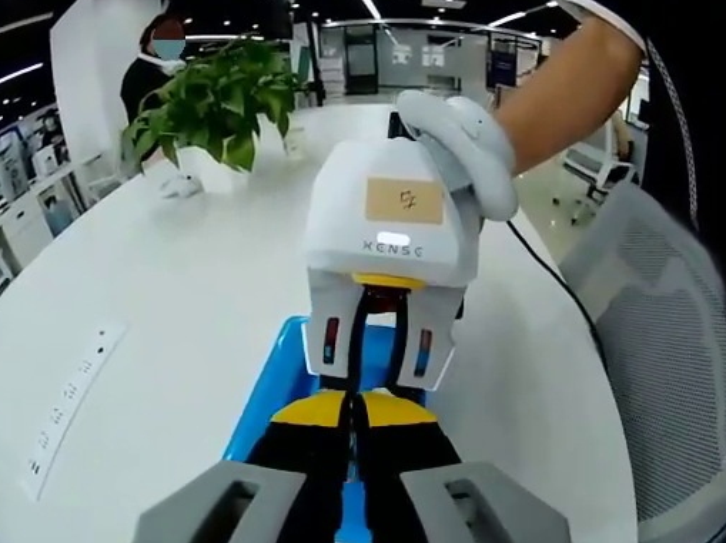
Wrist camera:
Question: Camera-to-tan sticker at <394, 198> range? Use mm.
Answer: 96 mm.

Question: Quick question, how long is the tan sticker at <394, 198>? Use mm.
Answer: 25 mm.

